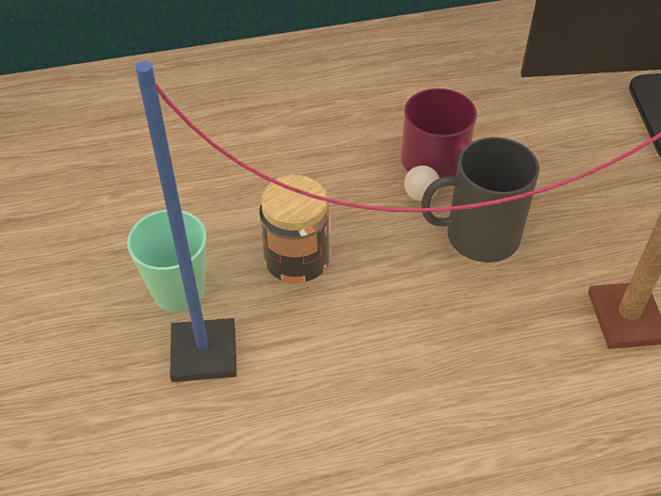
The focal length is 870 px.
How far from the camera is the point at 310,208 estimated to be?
2.976 feet

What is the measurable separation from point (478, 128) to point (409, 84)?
124mm

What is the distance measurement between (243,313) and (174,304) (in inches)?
2.97

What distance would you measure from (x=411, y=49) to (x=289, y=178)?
0.406 m

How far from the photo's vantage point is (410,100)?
1.059 metres

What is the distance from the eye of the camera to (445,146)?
1.030m

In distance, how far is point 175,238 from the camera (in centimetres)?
76.4

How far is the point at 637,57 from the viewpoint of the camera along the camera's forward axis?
1056 mm

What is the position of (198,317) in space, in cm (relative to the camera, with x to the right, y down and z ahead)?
(-13.1, 6.9, 85.8)

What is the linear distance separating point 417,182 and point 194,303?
0.328m

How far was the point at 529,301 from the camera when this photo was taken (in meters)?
0.962

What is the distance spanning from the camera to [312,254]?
3.081ft

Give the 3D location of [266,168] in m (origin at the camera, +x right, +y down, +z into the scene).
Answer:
(-0.081, -0.100, 1.092)

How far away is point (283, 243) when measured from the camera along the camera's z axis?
36.19 inches

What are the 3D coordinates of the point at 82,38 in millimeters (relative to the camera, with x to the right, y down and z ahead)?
(-382, -323, 1334)

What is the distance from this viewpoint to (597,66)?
1.061m

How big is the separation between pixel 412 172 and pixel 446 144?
0.052m

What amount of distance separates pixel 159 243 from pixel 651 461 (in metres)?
0.551
